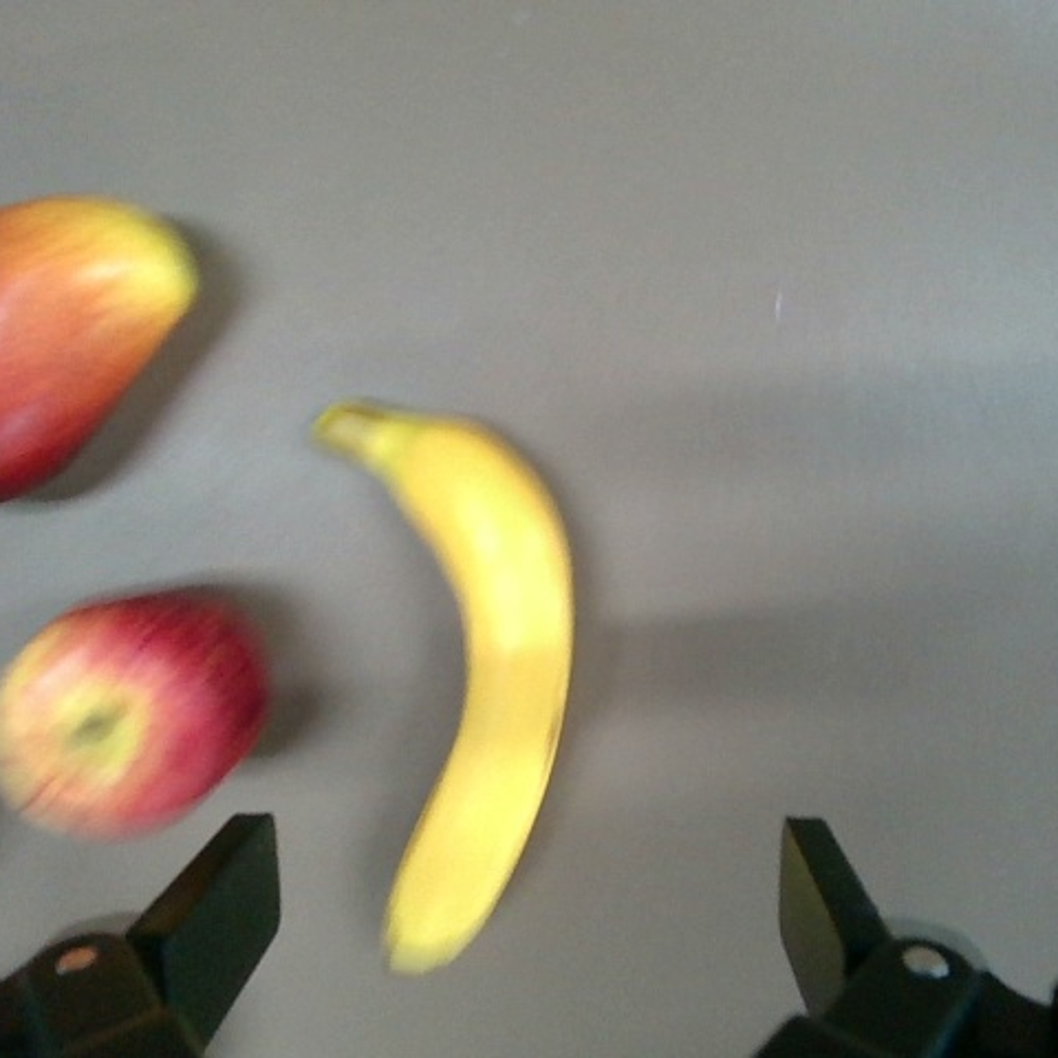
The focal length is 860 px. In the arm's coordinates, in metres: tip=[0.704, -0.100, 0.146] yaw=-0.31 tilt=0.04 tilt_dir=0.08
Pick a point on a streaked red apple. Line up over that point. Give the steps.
Streaked red apple: pixel (126, 713)
Where the gripper would land: (537, 710)
Error right in the image ≈ -0.115 m
Error up in the image ≈ 0.011 m
Image right, in the arm's axes = (cos(yaw), sin(yaw)) = (cos(-0.31), sin(-0.31)) = (0.952, -0.305)
Image up, in the arm's axes = (-sin(yaw), cos(yaw)) = (0.305, 0.952)
Move = error right * image right + error up * image up = -0.115 * (0.952, -0.305) + 0.011 * (0.305, 0.952) = (-0.106, 0.046) m
Target = tip + move = (0.704, -0.100) + (-0.106, 0.046) = (0.598, -0.054) m
Length of the move = sqrt((-0.106)^2 + 0.046^2) = 0.116 m
Lined up already (within 0.02 m)? 0.116 >= 0.02, so no
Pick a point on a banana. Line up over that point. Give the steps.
Banana: pixel (492, 662)
Where the gripper would land: (537, 710)
Error right in the image ≈ -0.014 m
Error up in the image ≈ 0.017 m
Image right, in the arm's axes = (cos(yaw), sin(yaw)) = (cos(-0.31), sin(-0.31)) = (0.952, -0.305)
Image up, in the arm's axes = (-sin(yaw), cos(yaw)) = (0.305, 0.952)
Move = error right * image right + error up * image up = -0.014 * (0.952, -0.305) + 0.017 * (0.305, 0.952) = (-0.008, 0.020) m
Target = tip + move = (0.704, -0.100) + (-0.008, 0.020) = (0.696, -0.080) m
Length of the move = sqrt((-0.008)^2 + 0.020^2) = 0.022 m
Lined up already (within 0.02 m)? 0.022 >= 0.02, so no
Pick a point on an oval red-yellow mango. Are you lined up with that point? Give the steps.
Oval red-yellow mango: pixel (14, 342)
Where the gripper would land: (537, 710)
Error right in the image ≈ -0.143 m
Error up in the image ≈ 0.115 m
Image right, in the arm's axes = (cos(yaw), sin(yaw)) = (cos(-0.31), sin(-0.31)) = (0.952, -0.305)
Image up, in the arm's axes = (-sin(yaw), cos(yaw)) = (0.305, 0.952)
Move = error right * image right + error up * image up = -0.143 * (0.952, -0.305) + 0.115 * (0.305, 0.952) = (-0.101, 0.153) m
Target = tip + move = (0.704, -0.100) + (-0.101, 0.153) = (0.603, 0.053) m
Length of the move = sqrt((-0.101)^2 + 0.153^2) = 0.183 m
Lined up (within 0.02 m)? 0.183 >= 0.02, so no
